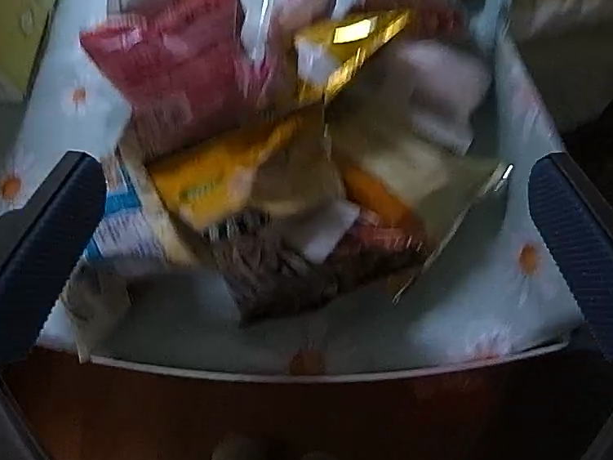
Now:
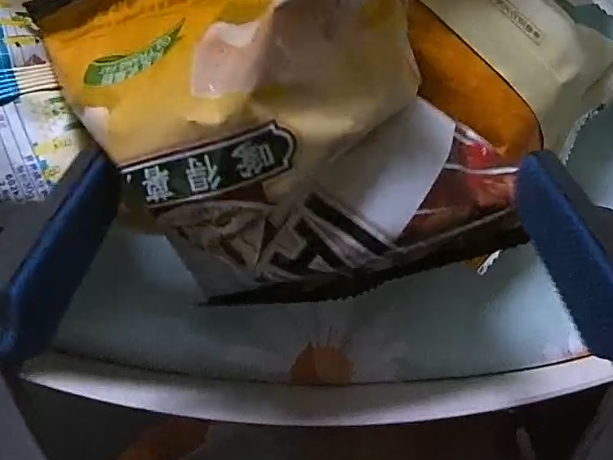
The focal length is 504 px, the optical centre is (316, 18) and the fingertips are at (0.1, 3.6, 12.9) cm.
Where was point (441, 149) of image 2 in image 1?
[345, 223]
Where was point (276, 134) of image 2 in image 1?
[261, 212]
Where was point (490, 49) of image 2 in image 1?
[386, 174]
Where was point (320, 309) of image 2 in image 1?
[306, 327]
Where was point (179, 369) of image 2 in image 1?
[226, 369]
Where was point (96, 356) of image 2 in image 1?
[178, 364]
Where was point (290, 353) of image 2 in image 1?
[288, 355]
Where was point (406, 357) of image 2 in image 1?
[358, 358]
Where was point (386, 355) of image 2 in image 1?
[346, 356]
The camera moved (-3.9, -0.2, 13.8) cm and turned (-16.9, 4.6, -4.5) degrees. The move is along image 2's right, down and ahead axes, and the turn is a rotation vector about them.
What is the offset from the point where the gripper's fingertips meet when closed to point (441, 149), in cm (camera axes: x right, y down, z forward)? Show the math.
Match in image 1: (345, 223)
Lens distortion: significant, but it mostly cancels in the depth
Without the rotation = (345, 223) rotated by (16.9, -4.6, 4.5) degrees = (294, 64)
Shift in x = 294 - 441 = -147 px
Pixels from centre = 294 - 316 = -22 px
Depth = (focal length · move right - pixels from centre · move ahead) / shift = (504 · (-3.9) - (-22) · 13.8) / (-147) = (-1965.6 - (-303.6)) / (-147) = -1662 / (-147) = 11.3 cm
Right of the camera ≈ 3.0 cm
Down from the camera ≈ 3.1 cm
Offset = (right, down, depth) - fingertips = (3.0, 3.1, 11.3) - (0.1, 3.6, 12.9) = (2.9, -0.5, -1.6) cm
Between the fingers? maybe
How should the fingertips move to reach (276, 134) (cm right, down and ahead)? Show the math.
Match in image 1: (261, 212)
Lens distortion: too large to triangulate
Estimated depth ≈ 9.8 cm
Right of the camera = (x - centre x) · depth / focal length = (276 - 316) · 9.8 / 504 = -0.8 cm
Down from the camera = (y - centre y) · depth / focal length = (134 - 18) · 9.8 / 504 = 2.3 cm
Offset = (right, down, depth) - fingertips = (-0.8, 2.3, 9.8) - (0.1, 3.6, 12.9) = (-0.9, -1.3, -3.1) cm
Between the fingers? no
